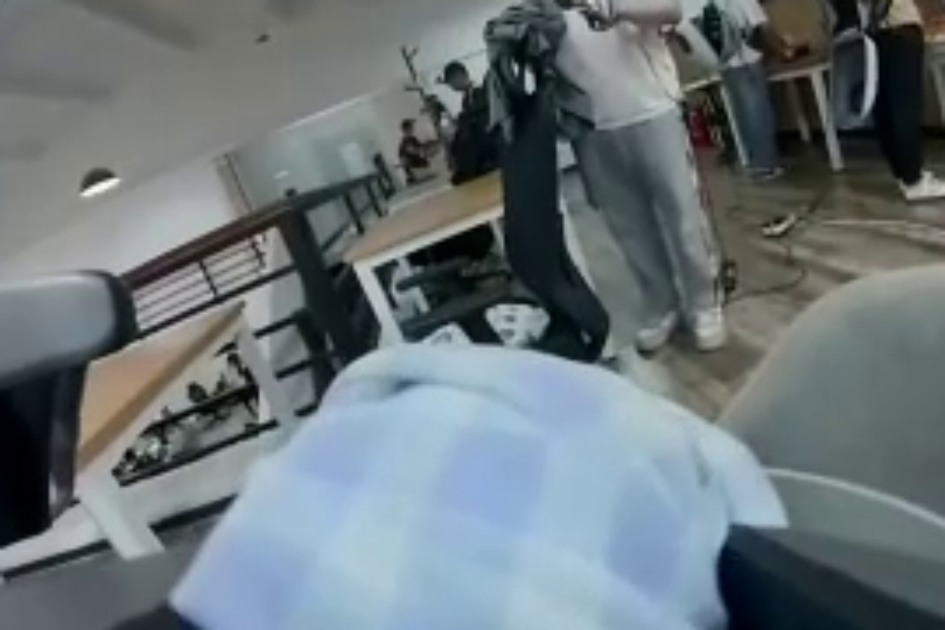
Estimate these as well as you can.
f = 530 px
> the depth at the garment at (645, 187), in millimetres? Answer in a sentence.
Looking through the camera, the garment at (645, 187) is about 1756 millimetres away.
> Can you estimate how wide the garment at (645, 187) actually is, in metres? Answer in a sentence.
The garment at (645, 187) has a width of 0.334 metres.
